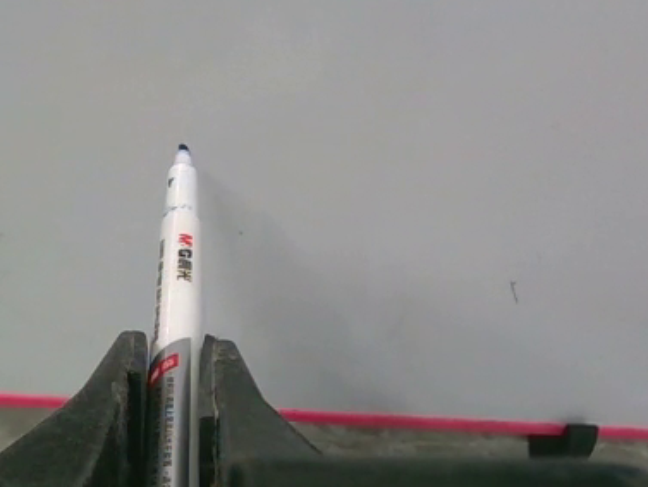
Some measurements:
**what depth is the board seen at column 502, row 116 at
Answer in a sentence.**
Seen from the camera, the board seen at column 502, row 116 lies at a depth of 247 millimeters.

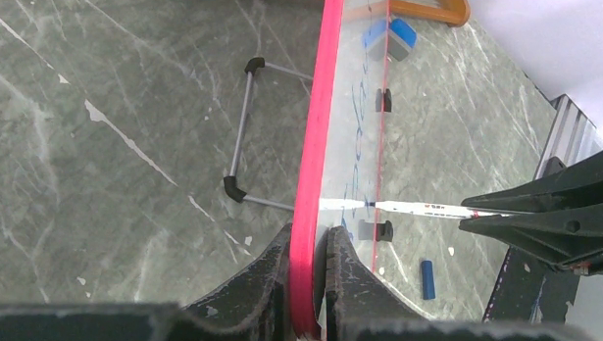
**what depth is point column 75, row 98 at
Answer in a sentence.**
Seen from the camera, point column 75, row 98 lies at a depth of 353 millimeters.

